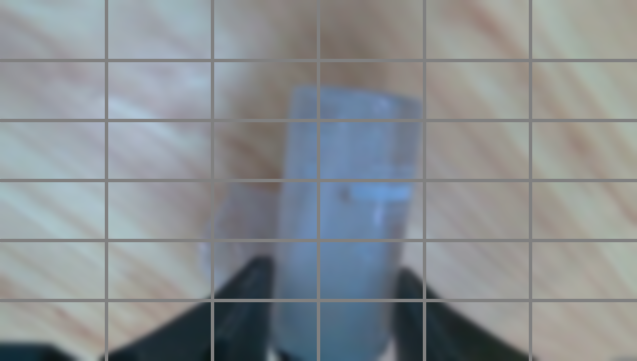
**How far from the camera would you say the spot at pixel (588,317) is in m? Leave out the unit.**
0.184

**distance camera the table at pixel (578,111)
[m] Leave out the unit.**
0.159

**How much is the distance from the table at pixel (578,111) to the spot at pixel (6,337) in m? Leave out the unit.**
0.207

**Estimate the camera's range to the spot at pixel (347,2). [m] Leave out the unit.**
0.143

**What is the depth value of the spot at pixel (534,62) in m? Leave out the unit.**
0.153

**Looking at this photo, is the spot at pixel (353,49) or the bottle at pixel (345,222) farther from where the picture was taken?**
spot at pixel (353,49)

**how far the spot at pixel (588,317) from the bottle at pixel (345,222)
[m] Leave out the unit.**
0.129

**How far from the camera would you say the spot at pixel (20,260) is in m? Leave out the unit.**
0.153

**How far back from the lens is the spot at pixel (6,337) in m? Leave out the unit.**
0.160

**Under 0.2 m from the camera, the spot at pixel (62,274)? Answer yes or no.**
yes

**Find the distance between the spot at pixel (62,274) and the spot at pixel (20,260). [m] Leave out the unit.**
0.013

